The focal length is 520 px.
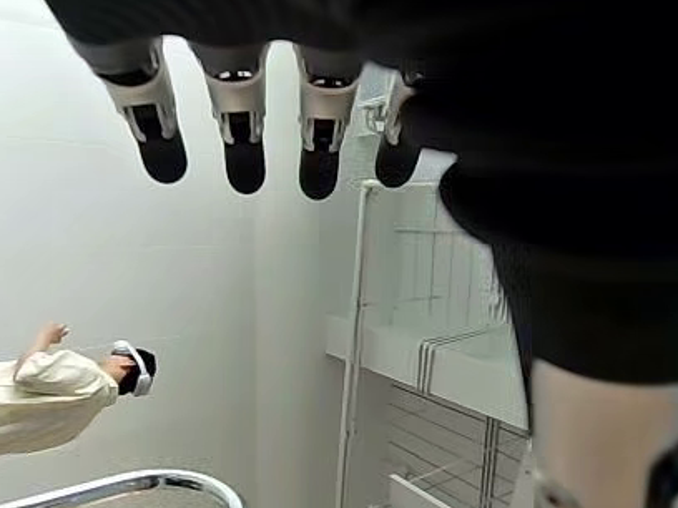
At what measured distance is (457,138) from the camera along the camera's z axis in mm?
64

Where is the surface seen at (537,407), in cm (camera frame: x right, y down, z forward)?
(3.0, 2.4, 7.8)

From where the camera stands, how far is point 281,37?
9.9 cm

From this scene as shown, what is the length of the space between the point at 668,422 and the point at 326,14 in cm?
7.3

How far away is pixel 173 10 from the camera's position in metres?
0.09

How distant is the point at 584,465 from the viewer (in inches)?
2.88

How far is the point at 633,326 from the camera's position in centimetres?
6.1

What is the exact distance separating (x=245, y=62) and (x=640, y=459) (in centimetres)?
11.9

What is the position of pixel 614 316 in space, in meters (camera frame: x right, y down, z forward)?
(0.033, 0.008, 0.062)

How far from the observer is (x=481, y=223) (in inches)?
2.61

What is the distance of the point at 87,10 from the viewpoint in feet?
0.29

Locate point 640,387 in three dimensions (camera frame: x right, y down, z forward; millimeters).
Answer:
(39, 17, 66)

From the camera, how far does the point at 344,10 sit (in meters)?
0.07

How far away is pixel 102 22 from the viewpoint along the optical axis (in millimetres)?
92
